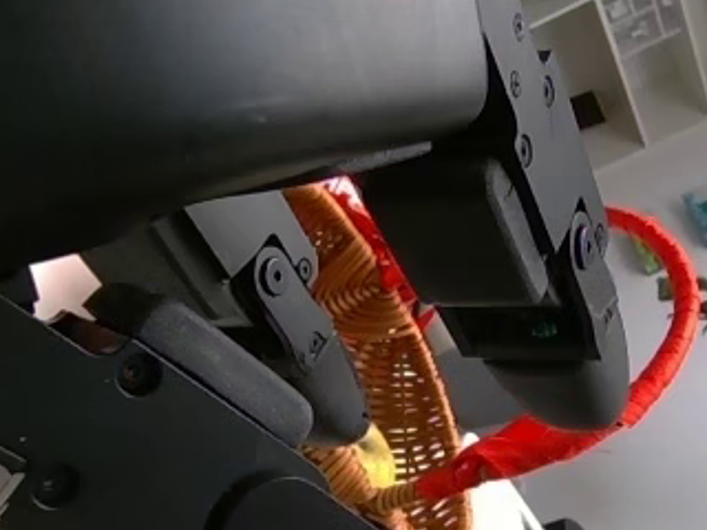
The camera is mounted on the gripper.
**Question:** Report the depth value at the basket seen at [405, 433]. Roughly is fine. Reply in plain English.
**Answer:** The depth at the basket seen at [405, 433] is 0.4 m.

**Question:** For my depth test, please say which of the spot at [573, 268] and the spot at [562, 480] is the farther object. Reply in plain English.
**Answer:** Of the spot at [573, 268] and the spot at [562, 480], the more remote from the camera is the spot at [562, 480].

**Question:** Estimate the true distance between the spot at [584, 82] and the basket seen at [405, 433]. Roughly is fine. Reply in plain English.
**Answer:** As the crow flies, the spot at [584, 82] to the basket seen at [405, 433] is 4.3 m.

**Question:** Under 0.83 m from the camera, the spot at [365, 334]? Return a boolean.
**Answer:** True

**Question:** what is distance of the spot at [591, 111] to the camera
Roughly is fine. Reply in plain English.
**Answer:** From the lens, the spot at [591, 111] is about 4.5 m away.

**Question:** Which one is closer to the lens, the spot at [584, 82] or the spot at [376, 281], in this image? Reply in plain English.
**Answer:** For the spot at [584, 82] versus the spot at [376, 281], closer to the camera is the spot at [376, 281].

